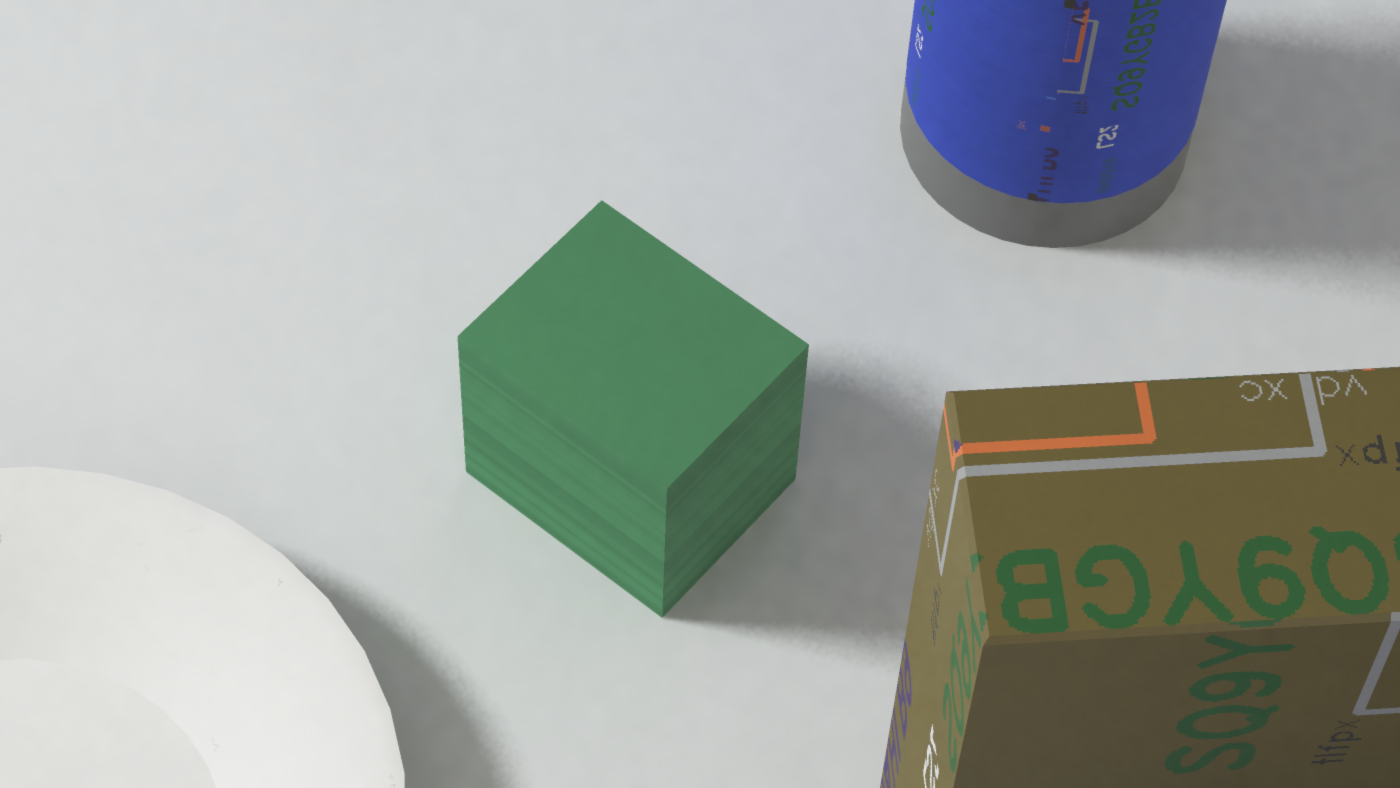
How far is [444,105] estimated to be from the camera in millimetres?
660

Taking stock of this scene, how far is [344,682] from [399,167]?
125mm

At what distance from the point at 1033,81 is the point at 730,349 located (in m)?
0.08

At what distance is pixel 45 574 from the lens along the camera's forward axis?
1.924 ft

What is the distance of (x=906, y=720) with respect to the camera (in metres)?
0.47

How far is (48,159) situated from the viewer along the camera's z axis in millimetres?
650

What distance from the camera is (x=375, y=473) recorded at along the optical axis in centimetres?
61.3

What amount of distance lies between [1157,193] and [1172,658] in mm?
254

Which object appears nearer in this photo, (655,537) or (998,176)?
(655,537)

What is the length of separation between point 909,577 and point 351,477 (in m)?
0.10

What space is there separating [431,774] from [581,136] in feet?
0.47

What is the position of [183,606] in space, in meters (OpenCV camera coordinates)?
(-0.091, 0.038, 0.583)

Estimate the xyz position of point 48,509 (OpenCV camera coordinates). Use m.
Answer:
(-0.116, 0.021, 0.588)

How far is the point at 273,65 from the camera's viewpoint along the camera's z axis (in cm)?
66.4

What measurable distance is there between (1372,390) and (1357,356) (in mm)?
222

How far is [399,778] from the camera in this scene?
0.56 metres

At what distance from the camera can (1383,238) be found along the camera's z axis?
64.8 centimetres

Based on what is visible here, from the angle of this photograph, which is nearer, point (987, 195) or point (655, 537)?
point (655, 537)

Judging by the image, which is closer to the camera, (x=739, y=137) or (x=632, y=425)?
(x=632, y=425)

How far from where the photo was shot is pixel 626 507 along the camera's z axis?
0.58 m

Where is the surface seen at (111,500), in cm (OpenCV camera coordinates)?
(-10.5, 1.9, 58.8)
